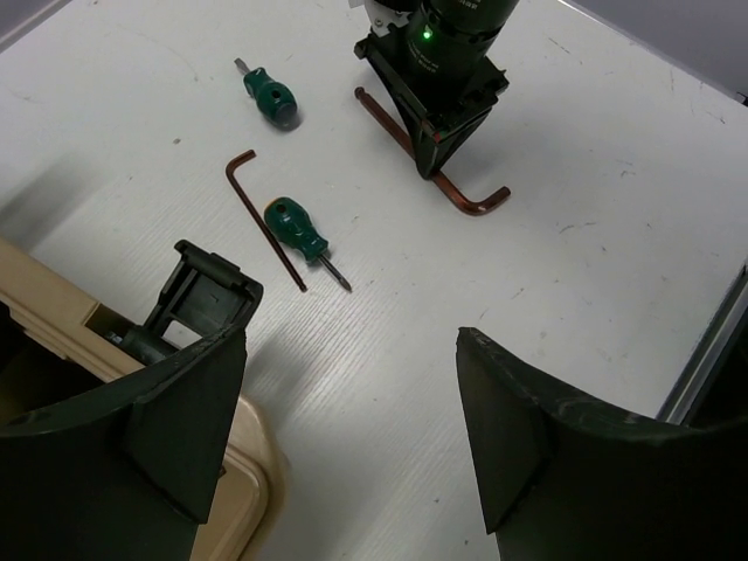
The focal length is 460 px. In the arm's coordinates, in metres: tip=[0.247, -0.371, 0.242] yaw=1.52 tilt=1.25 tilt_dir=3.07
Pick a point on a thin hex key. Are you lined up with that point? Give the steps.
Thin hex key: pixel (268, 233)
Spot straight below the gripper: (347, 408)
Gap right in the image ~ -0.072 m
Gap up in the image ~ 0.148 m
Image right, in the arm's axes = (cos(yaw), sin(yaw)) = (cos(1.52), sin(1.52)) = (0.051, 0.999)
Image up, in the arm's axes = (-sin(yaw), cos(yaw)) = (-0.999, 0.051)
Move = gap right * image right + gap up * image up = -0.072 * (0.051, 0.999) + 0.148 * (-0.999, 0.051) = (-0.152, -0.064) m
New position = tip + move = (0.247, -0.371) + (-0.152, -0.064) = (0.095, -0.435) m
Length of the move = sqrt((-0.152)**2 + (-0.064)**2) = 0.165 m
Lined up (within 0.02 m)? 0.165 >= 0.02, so no
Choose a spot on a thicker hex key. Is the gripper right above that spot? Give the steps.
Thicker hex key: pixel (469, 205)
Spot straight below the gripper: (347, 408)
Gap right in the image ~ 0.107 m
Gap up in the image ~ 0.176 m
Image right, in the arm's axes = (cos(yaw), sin(yaw)) = (cos(1.52), sin(1.52)) = (0.051, 0.999)
Image up, in the arm's axes = (-sin(yaw), cos(yaw)) = (-0.999, 0.051)
Move = gap right * image right + gap up * image up = 0.107 * (0.051, 0.999) + 0.176 * (-0.999, 0.051) = (-0.170, 0.116) m
New position = tip + move = (0.247, -0.371) + (-0.170, 0.116) = (0.077, -0.255) m
Length of the move = sqrt((-0.170)**2 + 0.116**2) = 0.206 m
Lined up (within 0.02 m)? 0.206 >= 0.02, so no
